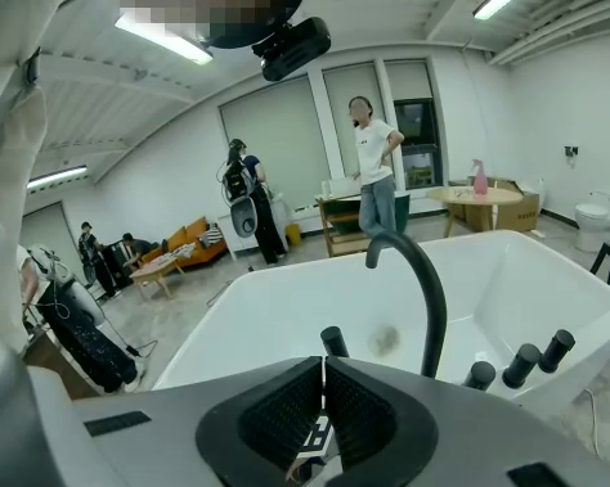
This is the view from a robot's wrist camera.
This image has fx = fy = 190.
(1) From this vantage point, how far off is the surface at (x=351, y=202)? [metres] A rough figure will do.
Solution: 2.2
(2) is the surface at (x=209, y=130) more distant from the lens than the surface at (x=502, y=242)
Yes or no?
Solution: Yes.
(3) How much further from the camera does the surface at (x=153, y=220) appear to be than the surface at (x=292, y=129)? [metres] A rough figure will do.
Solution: 0.8
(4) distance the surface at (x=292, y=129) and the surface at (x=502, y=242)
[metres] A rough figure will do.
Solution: 2.9
